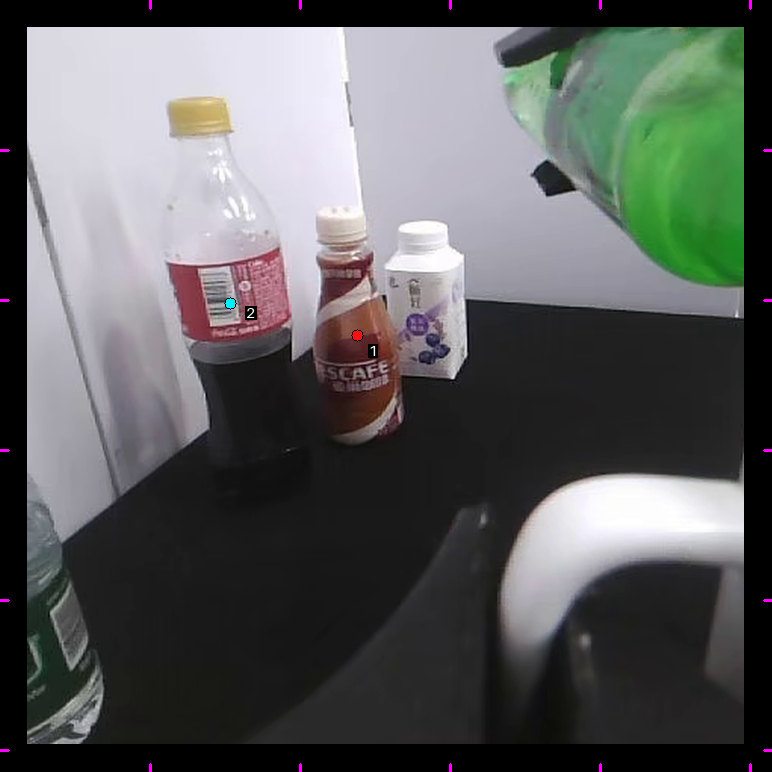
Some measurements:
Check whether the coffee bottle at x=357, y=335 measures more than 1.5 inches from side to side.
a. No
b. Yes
b
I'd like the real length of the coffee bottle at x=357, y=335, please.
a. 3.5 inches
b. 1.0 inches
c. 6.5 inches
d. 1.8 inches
c
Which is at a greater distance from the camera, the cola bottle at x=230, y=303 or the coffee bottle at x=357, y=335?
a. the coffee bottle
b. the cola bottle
a
